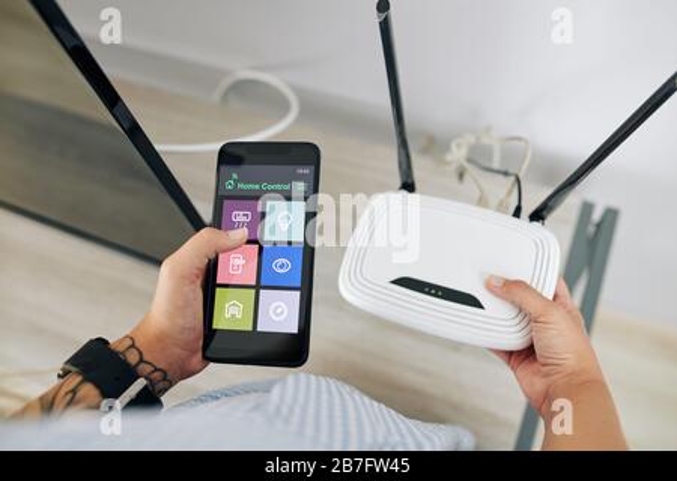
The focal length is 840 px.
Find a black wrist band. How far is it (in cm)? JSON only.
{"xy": [107, 373], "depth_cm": 57.5}
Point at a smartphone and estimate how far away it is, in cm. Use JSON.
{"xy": [267, 259], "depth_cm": 56.0}
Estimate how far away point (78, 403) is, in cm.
55.1
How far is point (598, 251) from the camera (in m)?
0.78
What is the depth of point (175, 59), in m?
0.80
